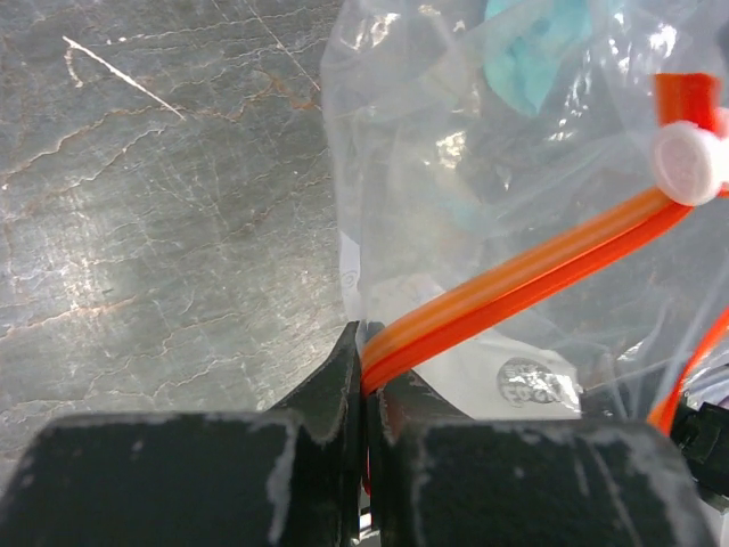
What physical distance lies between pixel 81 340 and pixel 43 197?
0.09 meters

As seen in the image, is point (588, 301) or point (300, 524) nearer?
point (300, 524)

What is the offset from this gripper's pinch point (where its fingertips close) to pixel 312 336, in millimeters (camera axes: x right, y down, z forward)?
(-42, 29, 185)

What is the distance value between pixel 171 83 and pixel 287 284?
0.476 feet

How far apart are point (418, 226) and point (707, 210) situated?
0.38 meters

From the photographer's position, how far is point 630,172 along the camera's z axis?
16.69 inches

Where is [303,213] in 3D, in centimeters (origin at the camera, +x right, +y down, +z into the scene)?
(-4.7, -4.1, 31.1)

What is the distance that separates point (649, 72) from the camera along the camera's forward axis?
42.3cm

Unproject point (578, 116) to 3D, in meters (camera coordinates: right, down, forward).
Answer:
(0.185, -0.140, 0.395)

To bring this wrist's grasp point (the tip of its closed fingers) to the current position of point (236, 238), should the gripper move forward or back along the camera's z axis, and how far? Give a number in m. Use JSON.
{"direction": "forward", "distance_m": 0.146}

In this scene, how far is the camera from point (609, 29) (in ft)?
1.27

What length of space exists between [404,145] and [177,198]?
166mm

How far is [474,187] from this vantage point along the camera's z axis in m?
0.37

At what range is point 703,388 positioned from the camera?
0.58 m

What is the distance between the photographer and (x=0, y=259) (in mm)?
245

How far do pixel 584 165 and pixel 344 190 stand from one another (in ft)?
0.77

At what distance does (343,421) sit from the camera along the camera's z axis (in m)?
0.07

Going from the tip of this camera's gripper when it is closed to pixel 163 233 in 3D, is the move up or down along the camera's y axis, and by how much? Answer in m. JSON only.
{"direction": "up", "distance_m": 0.044}

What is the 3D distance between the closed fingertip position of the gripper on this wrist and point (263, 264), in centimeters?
17.5

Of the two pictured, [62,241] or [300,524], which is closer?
[300,524]

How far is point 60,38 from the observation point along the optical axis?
0.771ft

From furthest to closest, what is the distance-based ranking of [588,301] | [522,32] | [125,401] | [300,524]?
[588,301] → [522,32] → [125,401] → [300,524]

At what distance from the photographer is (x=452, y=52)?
0.33 meters

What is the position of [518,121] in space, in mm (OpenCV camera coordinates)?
(123, -127, 370)

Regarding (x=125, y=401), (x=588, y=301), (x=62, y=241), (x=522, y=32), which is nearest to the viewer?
(x=62, y=241)

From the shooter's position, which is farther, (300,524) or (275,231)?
(275,231)

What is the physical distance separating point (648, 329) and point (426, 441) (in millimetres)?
570
